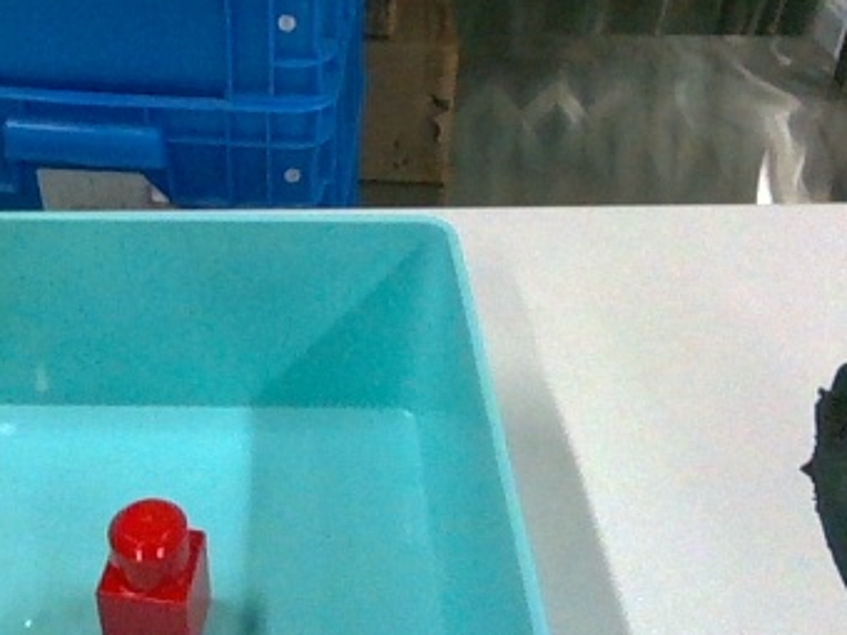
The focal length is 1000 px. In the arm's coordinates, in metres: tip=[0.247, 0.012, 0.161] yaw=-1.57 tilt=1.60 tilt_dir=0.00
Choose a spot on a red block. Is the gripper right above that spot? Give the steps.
Red block: pixel (153, 588)
Going straight down, the gripper lands: below the picture
Gap right in the picture ≈ -0.061 m
Gap up in the picture ≈ 0.145 m
Picture right, in the arm's axes = (cos(yaw), sin(yaw)) = (cos(-1.57), sin(-1.57)) = (0.001, -1.000)
Picture up, in the arm's axes = (-sin(yaw), cos(yaw)) = (1.000, 0.001)
Move = gap right * picture right + gap up * picture up = -0.061 * (0.001, -1.000) + 0.145 * (1.000, 0.001) = (0.145, 0.061) m
New position = tip + move = (0.247, 0.012) + (0.145, 0.061) = (0.392, 0.073) m
Distance to move = sqrt(0.145^2 + 0.061^2) = 0.157 m
Lined up (within 0.02 m)? 0.157 >= 0.02, so no
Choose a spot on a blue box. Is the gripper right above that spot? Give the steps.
Blue box: pixel (496, 481)
Going straight down, the gripper lands: below the picture
Gap right in the picture ≈ 0.045 m
Gap up in the picture ≈ 0.138 m
Picture right, in the arm's axes = (cos(yaw), sin(yaw)) = (cos(-1.57), sin(-1.57)) = (0.001, -1.000)
Picture up, in the arm's axes = (-sin(yaw), cos(yaw)) = (1.000, 0.001)
Move = gap right * picture right + gap up * picture up = 0.045 * (0.001, -1.000) + 0.138 * (1.000, 0.001) = (0.138, -0.045) m
New position = tip + move = (0.247, 0.012) + (0.138, -0.045) = (0.385, -0.033) m
Distance to move = sqrt(0.138^2 + (-0.045)^2) = 0.145 m
Lined up (within 0.02 m)? 0.145 >= 0.02, so no
